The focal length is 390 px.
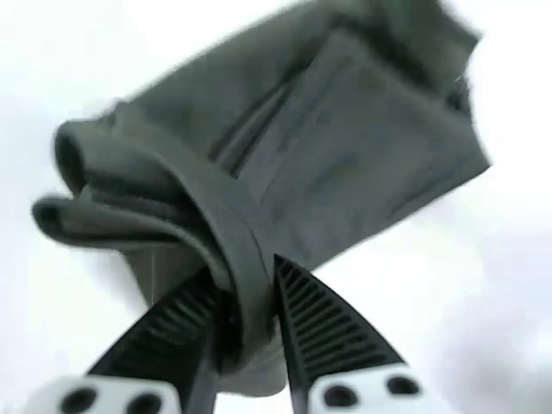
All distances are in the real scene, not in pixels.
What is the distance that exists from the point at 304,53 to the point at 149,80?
0.082 metres

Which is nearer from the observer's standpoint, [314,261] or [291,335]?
[291,335]

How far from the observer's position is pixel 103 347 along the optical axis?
242 mm

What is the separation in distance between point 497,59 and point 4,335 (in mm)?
326

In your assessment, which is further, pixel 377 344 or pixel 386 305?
pixel 386 305

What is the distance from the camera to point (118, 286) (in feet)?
0.761

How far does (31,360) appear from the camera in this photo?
0.801 feet

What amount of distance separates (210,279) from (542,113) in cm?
20.1

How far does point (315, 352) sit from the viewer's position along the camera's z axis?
86 millimetres

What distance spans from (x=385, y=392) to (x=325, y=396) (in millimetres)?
11

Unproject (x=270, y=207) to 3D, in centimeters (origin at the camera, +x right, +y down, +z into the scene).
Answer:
(-0.3, 0.0, 21.0)

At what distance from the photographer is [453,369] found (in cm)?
24.2

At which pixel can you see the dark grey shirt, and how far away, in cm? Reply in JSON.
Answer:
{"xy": [344, 164], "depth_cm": 21.1}

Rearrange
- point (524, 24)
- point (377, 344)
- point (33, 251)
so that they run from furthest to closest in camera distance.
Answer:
point (33, 251) → point (524, 24) → point (377, 344)

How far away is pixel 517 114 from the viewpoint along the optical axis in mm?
210

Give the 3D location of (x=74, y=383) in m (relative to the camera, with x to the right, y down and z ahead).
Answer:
(-0.038, 0.033, 0.074)

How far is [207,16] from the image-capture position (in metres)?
0.199

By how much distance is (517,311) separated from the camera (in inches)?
9.20
